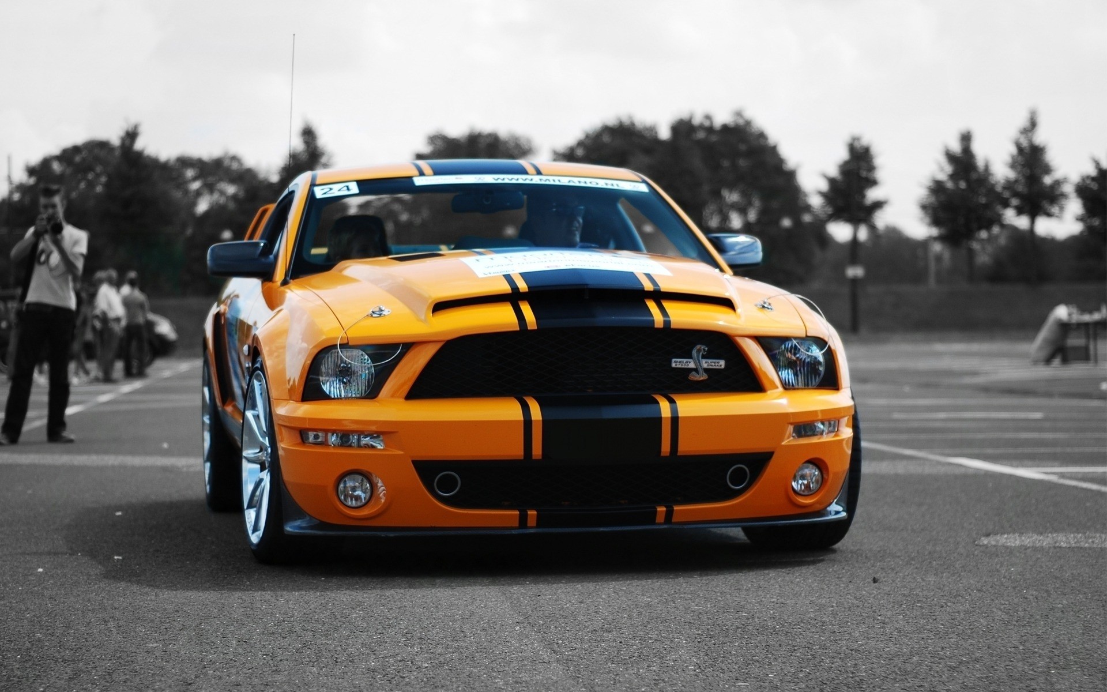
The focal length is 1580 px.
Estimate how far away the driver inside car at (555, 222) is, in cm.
653.5
